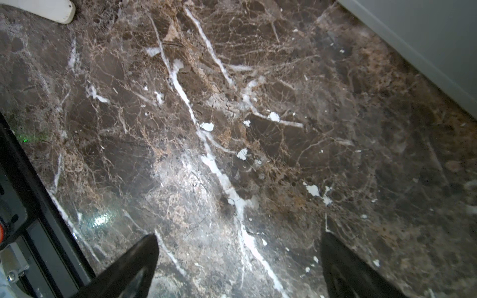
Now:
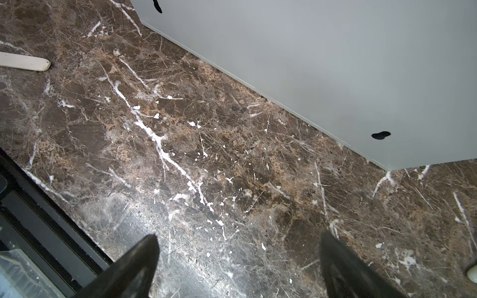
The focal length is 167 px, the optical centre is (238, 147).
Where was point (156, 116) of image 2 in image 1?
[242, 154]
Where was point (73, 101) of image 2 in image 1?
[107, 91]
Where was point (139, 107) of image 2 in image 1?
[211, 127]
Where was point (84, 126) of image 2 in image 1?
[121, 142]
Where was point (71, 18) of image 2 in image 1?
out of view
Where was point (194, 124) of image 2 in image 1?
[318, 192]
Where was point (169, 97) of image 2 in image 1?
[273, 116]
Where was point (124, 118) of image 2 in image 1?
[184, 144]
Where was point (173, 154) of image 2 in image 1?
[263, 243]
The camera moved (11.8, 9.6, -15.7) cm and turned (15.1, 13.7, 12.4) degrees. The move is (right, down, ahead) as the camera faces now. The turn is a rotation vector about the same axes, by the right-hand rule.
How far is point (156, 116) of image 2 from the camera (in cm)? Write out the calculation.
Same point in image 1: (242, 154)
Lens distortion: small
With the camera's turn undone = (242, 154) rotated by (-15.1, -13.7, -12.4) degrees = (207, 204)
Shift in y = 204 - 116 = 88 px
Pixels from centre = 204 - 147 = 57 px
Depth = (focal length * move down - pixels from centre * move ahead) / shift = (167 * 9.6 - 57 * (-15.7)) / 88 = (1603.2 - (-894.9)) / 88 = 2498.1 / 88 = 28.4 cm
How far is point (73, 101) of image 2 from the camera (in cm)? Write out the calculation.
Same point in image 1: (107, 91)
Lens distortion: small
With the camera's turn undone = (107, 91) rotated by (-15.1, -13.7, -12.4) degrees = (26, 169)
Shift in y = 169 - 101 = 68 px
Pixels from centre = 169 - 147 = 22 px
Depth = (focal length * move down - pixels from centre * move ahead) / shift = (167 * 9.6 - 22 * (-15.7)) / 68 = (1603.2 - (-345.4)) / 68 = 1948.6 / 68 = 28.7 cm
